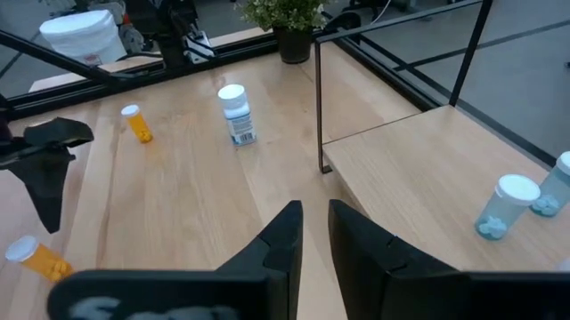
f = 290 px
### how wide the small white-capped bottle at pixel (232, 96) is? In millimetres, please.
36

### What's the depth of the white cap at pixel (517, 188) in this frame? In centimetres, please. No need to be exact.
22

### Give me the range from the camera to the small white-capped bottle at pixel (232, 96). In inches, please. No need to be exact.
16

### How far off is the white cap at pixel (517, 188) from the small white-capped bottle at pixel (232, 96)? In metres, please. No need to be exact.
0.33

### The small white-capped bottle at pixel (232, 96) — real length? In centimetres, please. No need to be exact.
9

